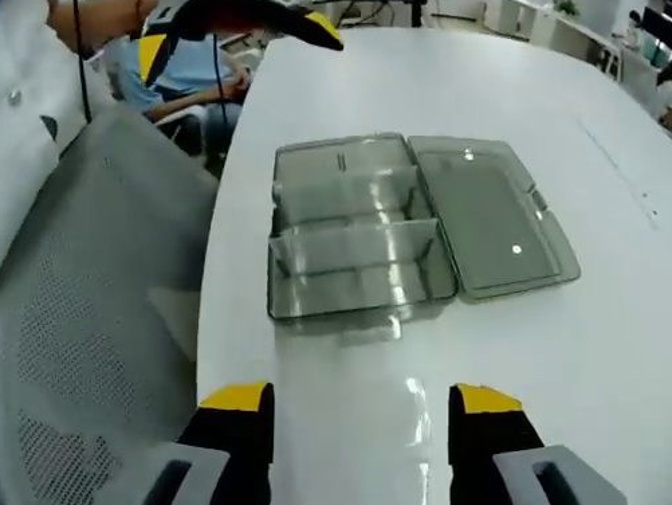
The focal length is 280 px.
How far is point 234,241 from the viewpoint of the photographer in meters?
0.25

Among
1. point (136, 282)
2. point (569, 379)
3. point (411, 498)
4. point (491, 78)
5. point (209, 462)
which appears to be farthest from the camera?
point (491, 78)

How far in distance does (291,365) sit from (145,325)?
0.13 meters

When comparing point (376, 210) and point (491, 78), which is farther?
point (491, 78)

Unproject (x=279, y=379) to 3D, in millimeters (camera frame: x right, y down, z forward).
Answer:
(-42, 90, 186)

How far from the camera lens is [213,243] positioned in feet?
0.84

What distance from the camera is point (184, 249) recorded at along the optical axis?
25.5 cm

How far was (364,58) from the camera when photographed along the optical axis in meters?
0.46

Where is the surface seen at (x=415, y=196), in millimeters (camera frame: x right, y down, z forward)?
(65, -46, 225)

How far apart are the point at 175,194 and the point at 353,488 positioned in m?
0.30

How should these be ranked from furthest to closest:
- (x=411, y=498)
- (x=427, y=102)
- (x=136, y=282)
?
(x=427, y=102)
(x=136, y=282)
(x=411, y=498)

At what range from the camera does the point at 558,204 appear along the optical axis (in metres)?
0.24

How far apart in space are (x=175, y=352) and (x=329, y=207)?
185 millimetres

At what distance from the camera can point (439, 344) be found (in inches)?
7.32

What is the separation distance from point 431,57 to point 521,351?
560mm

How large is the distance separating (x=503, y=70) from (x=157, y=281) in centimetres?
68.4

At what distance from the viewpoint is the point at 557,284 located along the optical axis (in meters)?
0.16

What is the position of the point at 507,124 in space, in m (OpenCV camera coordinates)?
(0.237, -0.185, 0.317)

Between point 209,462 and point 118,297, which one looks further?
point 118,297

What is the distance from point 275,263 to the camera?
7.33 inches

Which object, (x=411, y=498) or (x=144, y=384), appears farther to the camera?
(x=144, y=384)

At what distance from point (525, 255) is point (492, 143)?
132 mm

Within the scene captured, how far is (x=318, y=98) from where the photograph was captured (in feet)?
1.24
